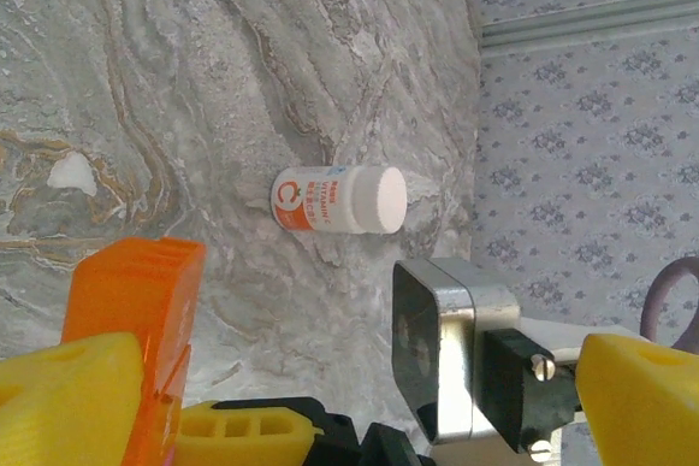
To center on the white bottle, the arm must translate left.
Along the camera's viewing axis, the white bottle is 28.8 cm out.
